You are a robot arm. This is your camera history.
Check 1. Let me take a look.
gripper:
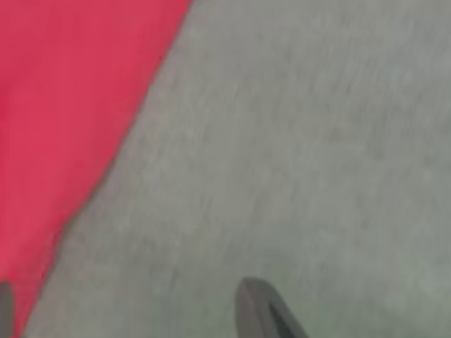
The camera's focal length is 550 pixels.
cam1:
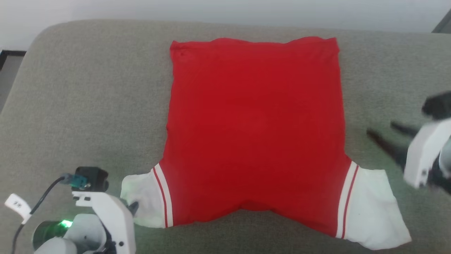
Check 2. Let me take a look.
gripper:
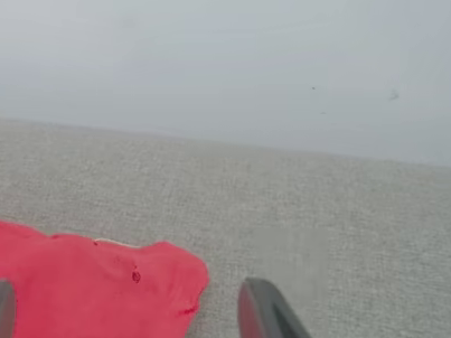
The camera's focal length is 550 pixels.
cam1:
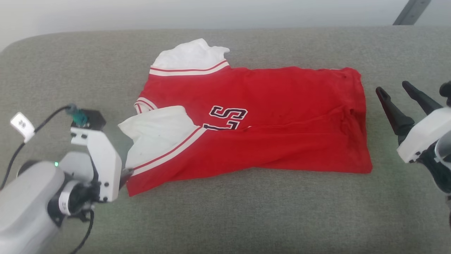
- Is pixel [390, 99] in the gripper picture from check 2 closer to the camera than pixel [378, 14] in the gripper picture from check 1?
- no
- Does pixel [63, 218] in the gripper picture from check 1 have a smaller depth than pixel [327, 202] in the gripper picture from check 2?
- yes
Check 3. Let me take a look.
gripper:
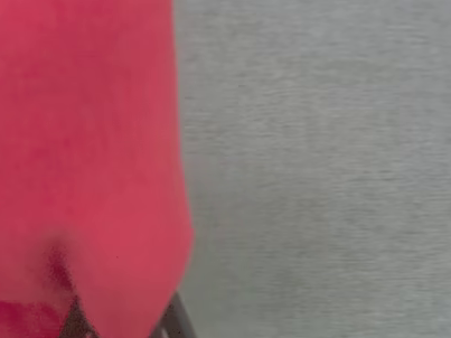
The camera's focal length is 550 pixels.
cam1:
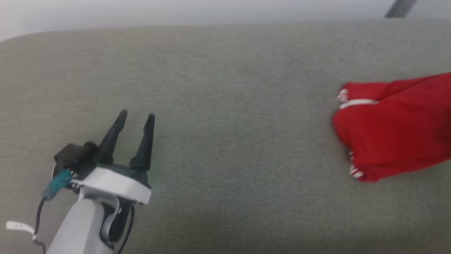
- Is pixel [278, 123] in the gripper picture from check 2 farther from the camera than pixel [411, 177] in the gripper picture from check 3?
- yes
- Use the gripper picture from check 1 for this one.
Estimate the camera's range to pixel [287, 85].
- approximately 203 mm
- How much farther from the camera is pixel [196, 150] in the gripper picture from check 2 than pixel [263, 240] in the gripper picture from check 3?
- 149 mm
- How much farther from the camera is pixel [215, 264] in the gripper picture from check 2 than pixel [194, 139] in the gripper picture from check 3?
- 57 mm
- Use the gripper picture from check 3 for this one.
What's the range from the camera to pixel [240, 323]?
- approximately 212 mm
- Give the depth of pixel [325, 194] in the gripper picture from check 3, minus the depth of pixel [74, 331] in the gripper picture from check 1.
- 66 mm
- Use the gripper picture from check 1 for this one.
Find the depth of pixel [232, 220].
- approximately 182 mm
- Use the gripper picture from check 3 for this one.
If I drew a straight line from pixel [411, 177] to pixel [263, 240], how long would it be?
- approximately 68 mm
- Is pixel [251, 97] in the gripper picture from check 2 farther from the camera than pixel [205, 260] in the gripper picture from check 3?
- yes
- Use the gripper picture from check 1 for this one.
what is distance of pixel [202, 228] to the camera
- approximately 180 mm
